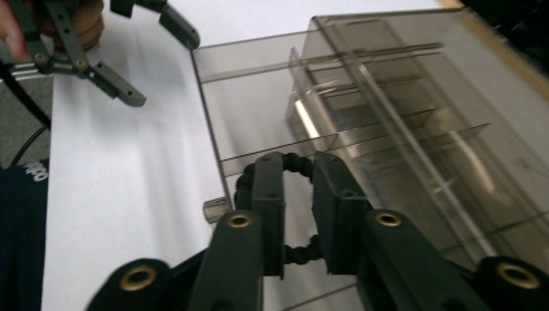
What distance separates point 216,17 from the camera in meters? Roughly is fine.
0.34
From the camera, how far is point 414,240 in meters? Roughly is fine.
0.06
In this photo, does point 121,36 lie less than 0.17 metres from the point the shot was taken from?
No.
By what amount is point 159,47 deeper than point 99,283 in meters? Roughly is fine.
0.12
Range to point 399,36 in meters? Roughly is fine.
0.21
